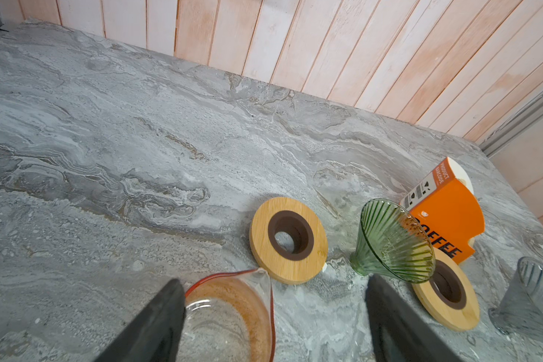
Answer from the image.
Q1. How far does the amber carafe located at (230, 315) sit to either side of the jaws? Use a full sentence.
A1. The arm's lateral step to align the jaws with the amber carafe located at (230, 315) is 1.7 inches to the left.

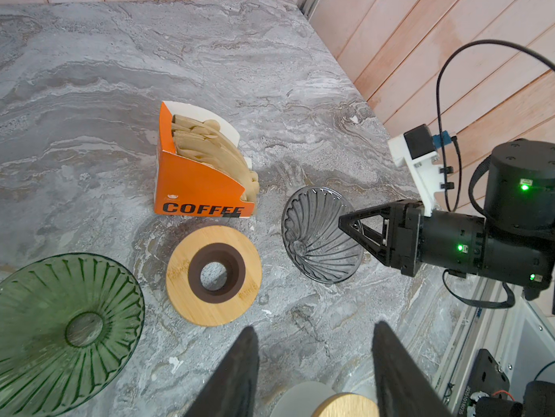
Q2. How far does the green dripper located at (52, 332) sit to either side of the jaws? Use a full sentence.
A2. The arm's lateral step to align the jaws with the green dripper located at (52, 332) is 8.5 inches to the left.

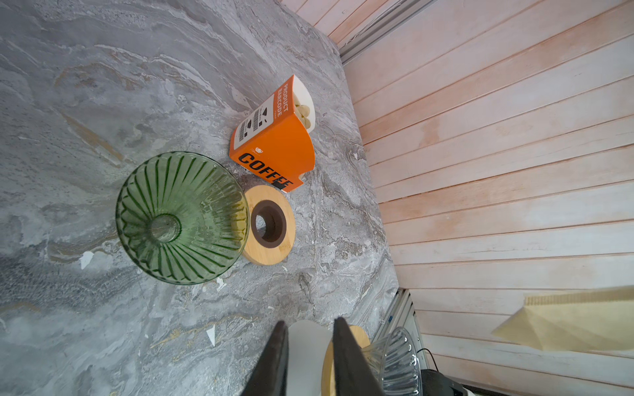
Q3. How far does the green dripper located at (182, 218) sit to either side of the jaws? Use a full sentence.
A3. The arm's lateral step to align the jaws with the green dripper located at (182, 218) is 5.3 inches to the left.

